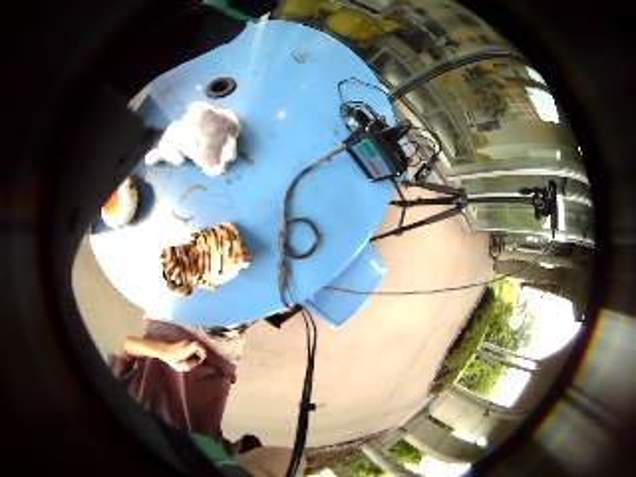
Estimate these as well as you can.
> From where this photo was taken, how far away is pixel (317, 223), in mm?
Pixel (317, 223) sits about 307 mm away.
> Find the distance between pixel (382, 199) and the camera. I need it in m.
It's about 0.367 m away.
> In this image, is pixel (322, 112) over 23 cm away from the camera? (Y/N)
Y.
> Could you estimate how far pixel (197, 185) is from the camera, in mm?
I'd say 211 mm.
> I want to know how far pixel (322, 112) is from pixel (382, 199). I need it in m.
~0.258 m
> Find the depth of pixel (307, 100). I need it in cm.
It's roughly 27.1 cm from the lens.
